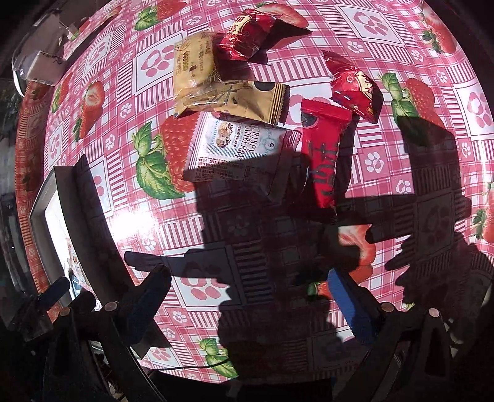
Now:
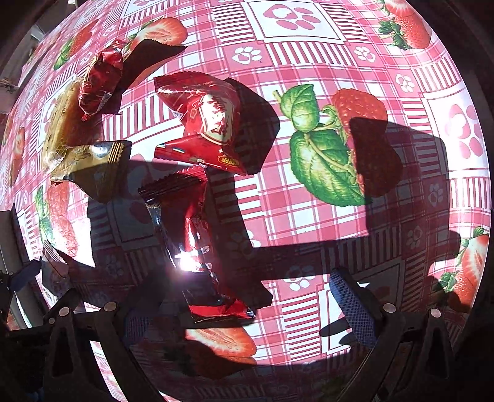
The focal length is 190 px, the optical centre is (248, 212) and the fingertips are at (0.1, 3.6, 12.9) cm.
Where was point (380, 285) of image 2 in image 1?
[443, 206]
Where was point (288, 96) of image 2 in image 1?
[385, 78]
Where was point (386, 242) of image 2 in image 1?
[442, 175]
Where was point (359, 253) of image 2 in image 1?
[430, 178]
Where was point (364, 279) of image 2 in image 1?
[435, 198]
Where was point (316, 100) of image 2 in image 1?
[398, 83]
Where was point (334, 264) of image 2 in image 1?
[419, 183]
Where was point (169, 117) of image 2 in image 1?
[319, 76]
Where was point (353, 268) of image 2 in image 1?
[428, 188]
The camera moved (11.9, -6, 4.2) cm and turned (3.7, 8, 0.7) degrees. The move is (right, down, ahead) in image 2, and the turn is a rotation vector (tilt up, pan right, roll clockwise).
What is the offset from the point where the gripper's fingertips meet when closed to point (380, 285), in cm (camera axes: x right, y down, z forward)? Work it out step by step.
Same point in image 1: (443, 206)
Lens distortion: too large to triangulate
Estimated depth ≈ 12.3 cm
Right of the camera ≈ 11.1 cm
Down from the camera ≈ 6.2 cm
Offset = (right, down, depth) − fingertips = (11.1, 6.2, 12.3) − (0.1, 3.6, 12.9) = (11.0, 2.6, -0.6) cm
Is that point where the fingertips would close? no
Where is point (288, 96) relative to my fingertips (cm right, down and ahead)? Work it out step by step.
Same point in image 1: (385, 78)
Lens distortion: too large to triangulate
Estimated depth ≈ 11.0 cm
Right of the camera ≈ 2.7 cm
Down from the camera ≈ -7.9 cm
Offset = (right, down, depth) − fingertips = (2.7, -7.9, 11.0) − (0.1, 3.6, 12.9) = (2.6, -11.5, -1.9) cm
Is that point where the fingertips would close? no
